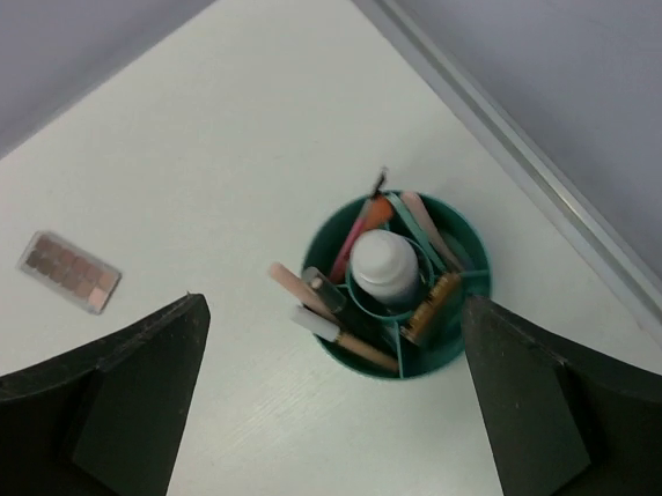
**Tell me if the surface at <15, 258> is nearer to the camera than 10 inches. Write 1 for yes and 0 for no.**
0

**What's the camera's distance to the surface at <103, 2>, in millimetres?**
538 millimetres.

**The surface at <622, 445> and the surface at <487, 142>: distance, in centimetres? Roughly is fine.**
44 centimetres.

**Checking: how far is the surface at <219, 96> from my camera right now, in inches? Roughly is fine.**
21 inches.

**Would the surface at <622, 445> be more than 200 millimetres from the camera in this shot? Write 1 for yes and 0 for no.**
0

